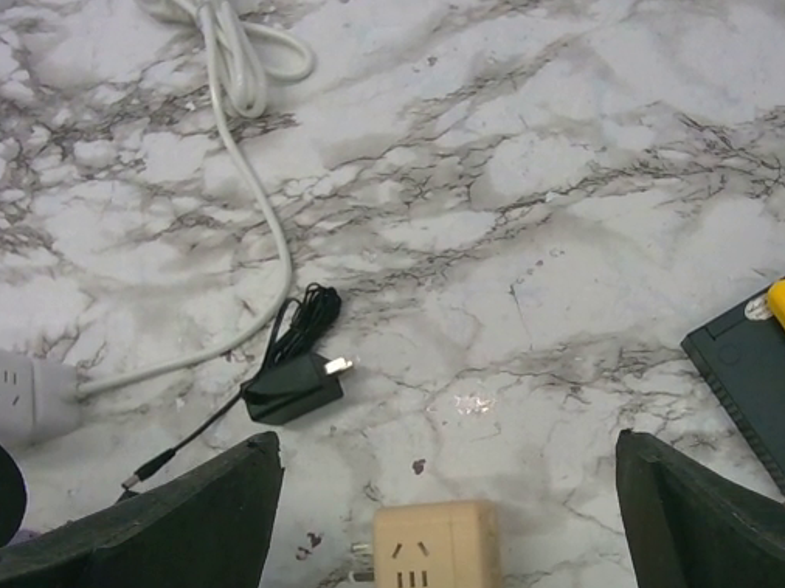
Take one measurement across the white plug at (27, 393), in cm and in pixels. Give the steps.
True size ≈ 5.5 cm
Edges: (27, 357), (27, 442)
Size in pixels = 442 − 357 = 85 px
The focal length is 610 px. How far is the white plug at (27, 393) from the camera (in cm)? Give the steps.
Depth = focal length × true size / size in pixels = 610 × 5.5 / 85 = 39.5 cm
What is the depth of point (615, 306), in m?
0.365
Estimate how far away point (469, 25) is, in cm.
41.8
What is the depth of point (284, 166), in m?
0.424
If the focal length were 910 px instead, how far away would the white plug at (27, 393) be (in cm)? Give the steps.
Depth = focal length × true size / size in pixels = 910 × 5.5 / 85 = 58.9 cm
